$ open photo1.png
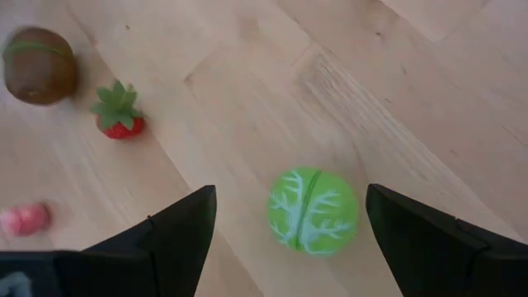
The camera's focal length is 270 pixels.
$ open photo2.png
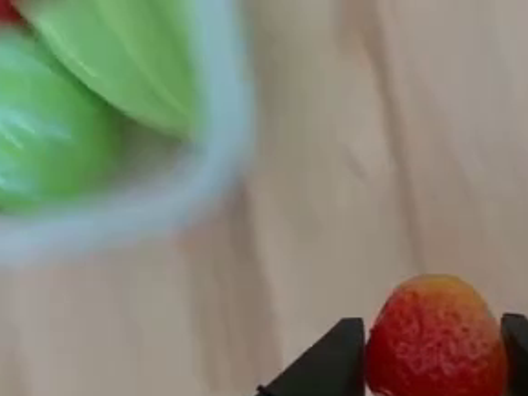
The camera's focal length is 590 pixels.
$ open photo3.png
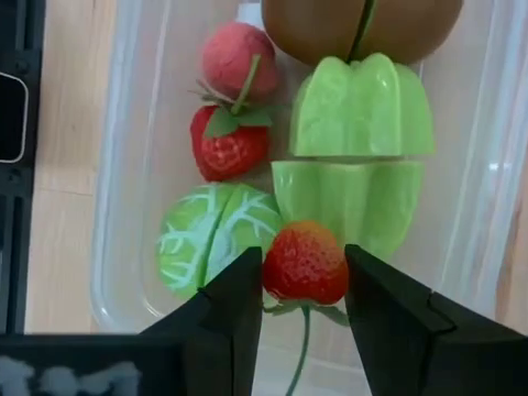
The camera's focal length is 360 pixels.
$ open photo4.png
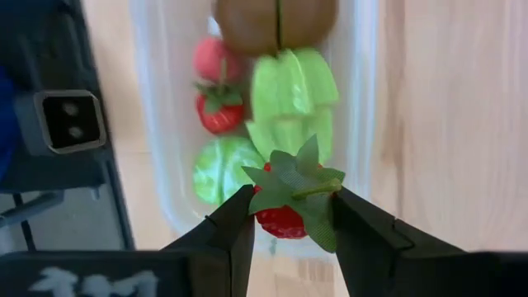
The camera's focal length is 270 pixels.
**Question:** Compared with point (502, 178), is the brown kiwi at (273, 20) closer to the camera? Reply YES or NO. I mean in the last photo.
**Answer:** YES.

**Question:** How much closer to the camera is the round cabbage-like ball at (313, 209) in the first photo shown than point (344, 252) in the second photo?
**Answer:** 3.6 cm.

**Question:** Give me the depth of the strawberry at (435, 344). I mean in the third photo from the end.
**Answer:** 9.3 cm.

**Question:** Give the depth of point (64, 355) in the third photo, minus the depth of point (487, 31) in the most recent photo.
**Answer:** -10.9 cm.

